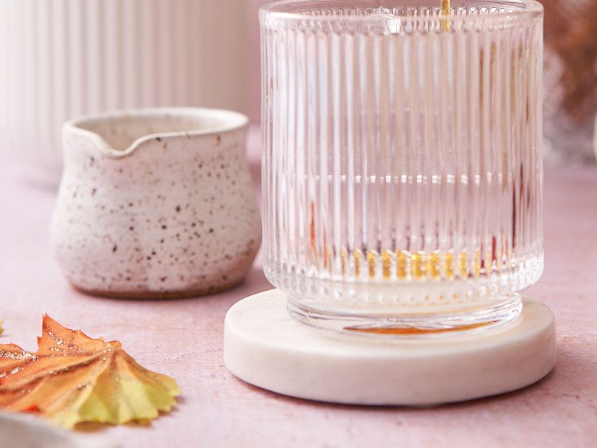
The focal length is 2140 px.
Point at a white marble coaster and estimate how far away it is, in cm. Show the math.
Position in the image: (385, 358)
Edges: (223, 353), (553, 363)
Size in pixels = √((553 - 223)² + (363 - 353)²) = 330 px
True size ≈ 8.9 cm
Depth = focal length × true size / size in pixels = 2140 × 8.9 / 330 = 57.7 cm
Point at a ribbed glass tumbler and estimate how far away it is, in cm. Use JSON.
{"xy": [401, 160], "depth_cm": 58.4}
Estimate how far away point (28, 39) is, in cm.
85.4
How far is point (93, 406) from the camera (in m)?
0.568
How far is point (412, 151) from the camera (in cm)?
58.4
